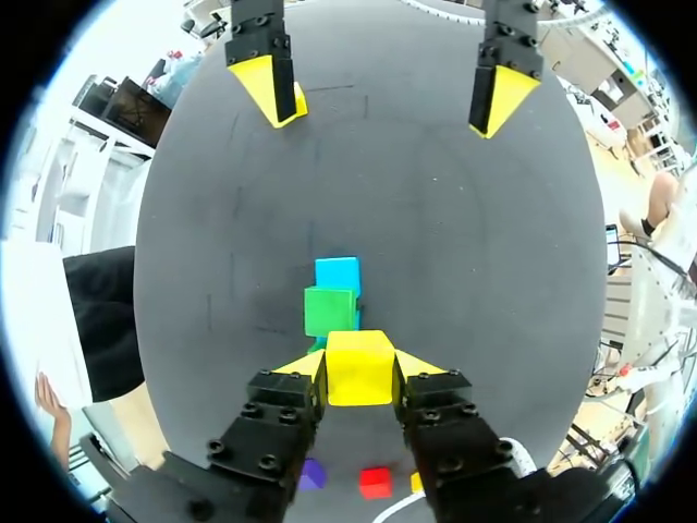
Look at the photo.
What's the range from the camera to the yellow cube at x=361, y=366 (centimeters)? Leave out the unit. 10
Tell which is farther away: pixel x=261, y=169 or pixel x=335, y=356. pixel x=261, y=169
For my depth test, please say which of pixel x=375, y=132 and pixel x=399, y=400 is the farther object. pixel x=375, y=132
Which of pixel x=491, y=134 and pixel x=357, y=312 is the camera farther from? pixel x=357, y=312
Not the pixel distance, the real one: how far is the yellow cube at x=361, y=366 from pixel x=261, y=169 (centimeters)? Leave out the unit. 21
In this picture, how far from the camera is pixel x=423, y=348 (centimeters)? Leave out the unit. 19
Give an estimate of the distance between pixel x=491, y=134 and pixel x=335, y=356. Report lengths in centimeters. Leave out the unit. 12
